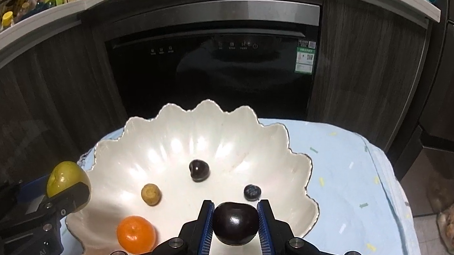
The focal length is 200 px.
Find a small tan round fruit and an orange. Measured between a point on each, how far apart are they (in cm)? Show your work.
Small tan round fruit: pixel (151, 194), depth ≈ 22.4 cm
Orange: pixel (135, 231), depth ≈ 17.3 cm
Difference in the image plane ≈ 3.1 cm
Depth difference = 22.4 - 17.3 = 5.1 cm
Total distance = √(difference in the image plane² + depth difference²) = √(3.1² + 5.1²) = 6.0 cm
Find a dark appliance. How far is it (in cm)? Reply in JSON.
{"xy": [236, 54], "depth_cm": 42.6}
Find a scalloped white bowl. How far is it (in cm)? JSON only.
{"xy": [244, 152], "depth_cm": 27.7}
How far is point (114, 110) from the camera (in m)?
0.580
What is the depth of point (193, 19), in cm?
36.8
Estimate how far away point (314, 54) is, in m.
0.389
